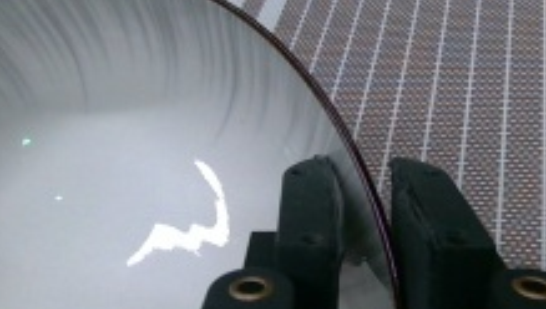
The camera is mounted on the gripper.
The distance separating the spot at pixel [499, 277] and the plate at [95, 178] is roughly 12.7cm.
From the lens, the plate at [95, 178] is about 16.5cm away.
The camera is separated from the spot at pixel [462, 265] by 7.1cm.
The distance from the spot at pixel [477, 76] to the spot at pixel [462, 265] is 14.2cm.
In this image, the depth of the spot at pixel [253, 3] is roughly 26.6cm.
